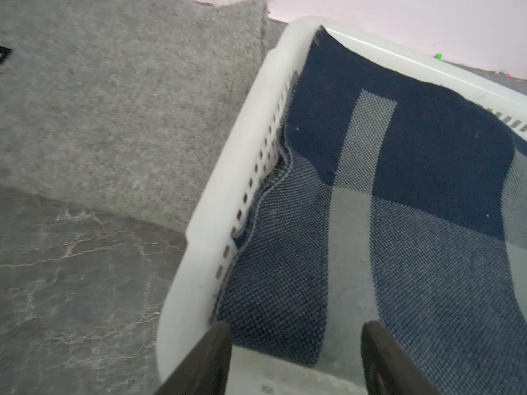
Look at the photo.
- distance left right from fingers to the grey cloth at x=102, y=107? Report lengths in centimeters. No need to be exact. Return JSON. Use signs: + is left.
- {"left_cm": 16}
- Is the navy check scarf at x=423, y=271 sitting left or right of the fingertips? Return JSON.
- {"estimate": "right"}
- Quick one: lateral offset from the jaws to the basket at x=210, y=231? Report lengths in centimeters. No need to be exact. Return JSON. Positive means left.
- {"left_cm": 4}
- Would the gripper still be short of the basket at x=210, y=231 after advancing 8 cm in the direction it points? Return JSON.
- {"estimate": false}
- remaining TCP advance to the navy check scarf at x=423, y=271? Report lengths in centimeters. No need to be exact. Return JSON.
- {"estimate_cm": 6}
